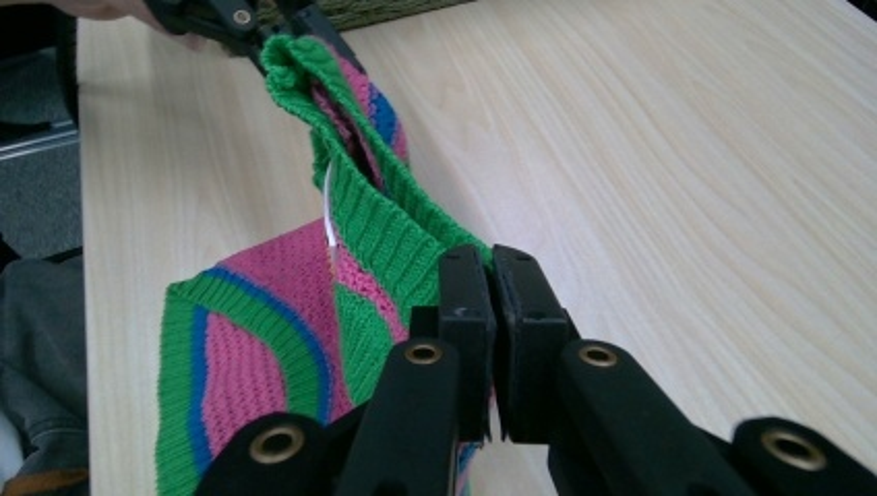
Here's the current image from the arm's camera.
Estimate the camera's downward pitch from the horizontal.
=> 62°
